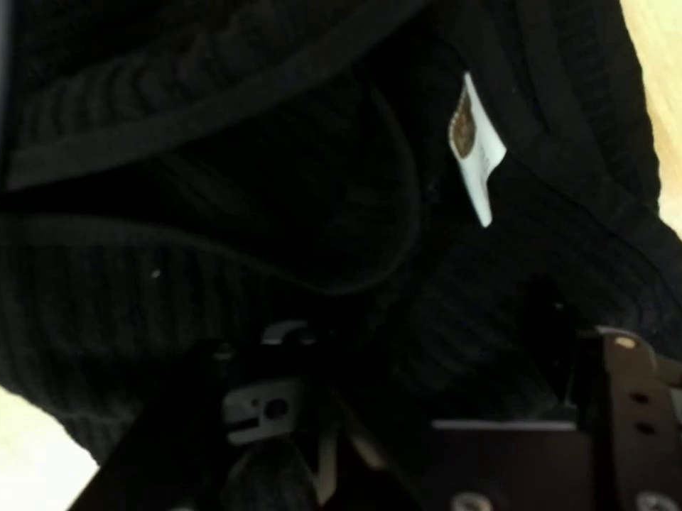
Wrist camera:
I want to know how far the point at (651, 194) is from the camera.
18.4 centimeters or so.

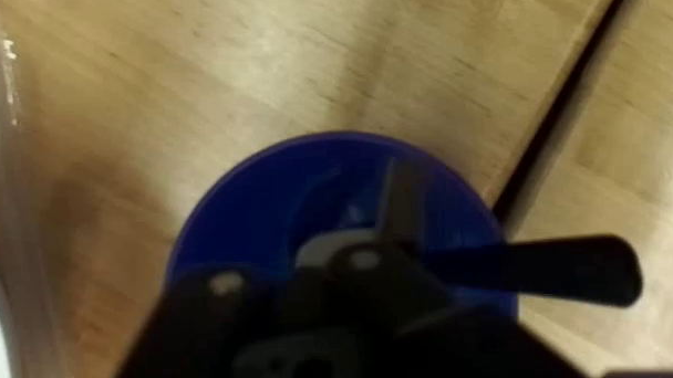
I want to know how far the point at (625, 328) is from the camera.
27.6 centimeters or so.

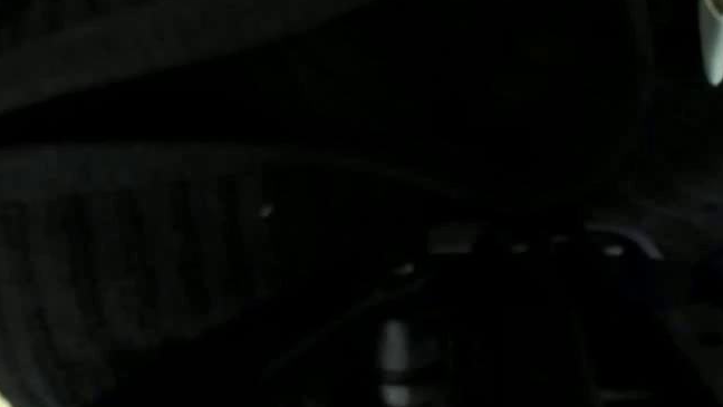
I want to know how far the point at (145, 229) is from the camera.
12.8 centimeters or so.

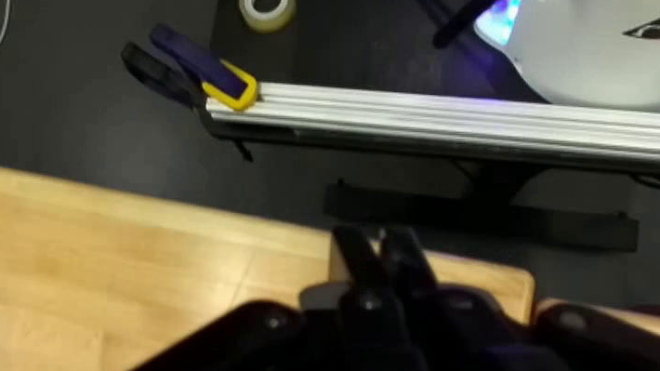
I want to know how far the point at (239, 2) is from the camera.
57.5 centimeters or so.

